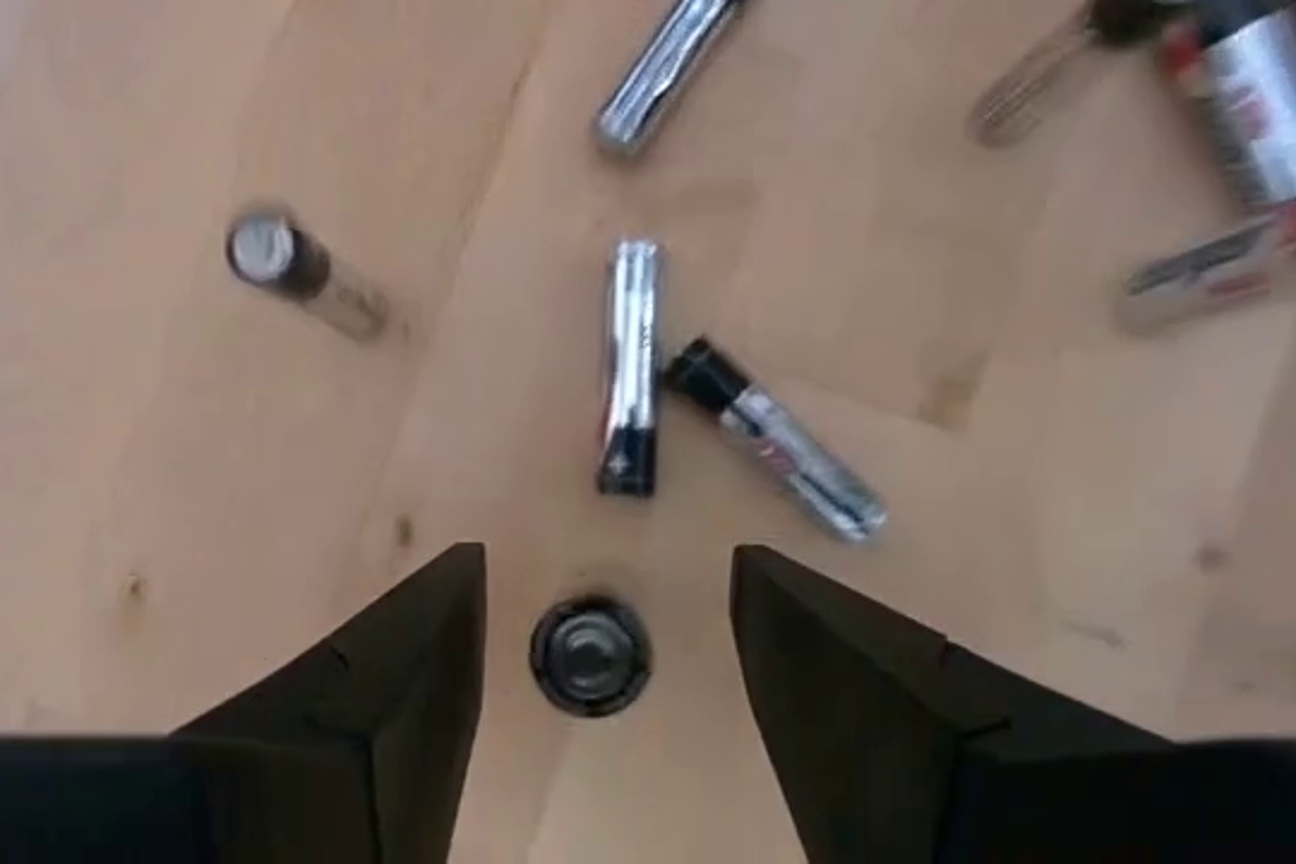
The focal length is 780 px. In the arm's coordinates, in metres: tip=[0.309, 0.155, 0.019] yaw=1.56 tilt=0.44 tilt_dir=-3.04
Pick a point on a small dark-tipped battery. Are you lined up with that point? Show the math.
Small dark-tipped battery: at (630, 435)
Going straight down, the gripper lands at: (620, 562)
Offset right in the picture ≈ 0.002 m
Offset up in the picture ≈ 0.022 m
Picture right, in the arm's axes = (cos(yaw), sin(yaw)) = (cos(1.56), sin(1.56)) = (0.011, 1.000)
Picture up, in the arm's axes = (-sin(yaw), cos(yaw)) = (-1.000, 0.011)
Move = offset right · picture right + offset up · picture up = 0.002 · (0.011, 1.000) + 0.022 · (-1.000, 0.011) = (-0.022, 0.002) m
New position = tip + move = (0.309, 0.155) + (-0.022, 0.002) = (0.287, 0.157) m
Distance to move = √((-0.022)² + 0.002²) = 0.022 m
Lined up (within 0.02 m)? 0.022 ≥ 0.02, so no
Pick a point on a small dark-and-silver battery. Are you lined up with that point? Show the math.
Small dark-and-silver battery: at (284, 262)
Going straight down, the gripper lands at: (620, 562)
Offset right in the picture ≈ -0.043 m
Offset up in the picture ≈ 0.041 m
Picture right, in the arm's axes = (cos(yaw), sin(yaw)) = (cos(1.56), sin(1.56)) = (0.011, 1.000)
Picture up, in the arm's axes = (-sin(yaw), cos(yaw)) = (-1.000, 0.011)
Move = offset right · picture right + offset up · picture up = -0.043 · (0.011, 1.000) + 0.041 · (-1.000, 0.011) = (-0.041, -0.043) m
New position = tip + move = (0.309, 0.155) + (-0.041, -0.043) = (0.268, 0.112) m
Distance to move = √((-0.041)² + (-0.043)²) = 0.059 m
Lined up (within 0.02 m)? 0.059 ≥ 0.02, so no
